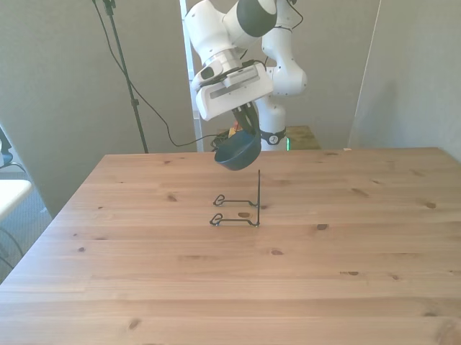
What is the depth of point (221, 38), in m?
0.645
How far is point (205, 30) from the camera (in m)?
0.634
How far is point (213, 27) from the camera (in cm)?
63.6
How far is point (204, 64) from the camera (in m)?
0.664
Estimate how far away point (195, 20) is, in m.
0.636
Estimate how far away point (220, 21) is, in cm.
65.1
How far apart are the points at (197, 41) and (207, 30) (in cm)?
3.3
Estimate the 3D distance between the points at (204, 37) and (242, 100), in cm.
16.3
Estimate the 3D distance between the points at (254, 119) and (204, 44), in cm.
20.6
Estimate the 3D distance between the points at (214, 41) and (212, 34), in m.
0.016
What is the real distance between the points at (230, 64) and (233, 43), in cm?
8.9
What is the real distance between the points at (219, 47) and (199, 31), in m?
0.055
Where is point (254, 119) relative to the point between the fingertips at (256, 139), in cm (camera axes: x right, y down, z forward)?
-0.6, -4.6, -1.1
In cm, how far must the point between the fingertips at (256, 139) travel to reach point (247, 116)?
6.2
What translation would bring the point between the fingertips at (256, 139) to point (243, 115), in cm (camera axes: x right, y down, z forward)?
-3.3, -5.5, -2.0
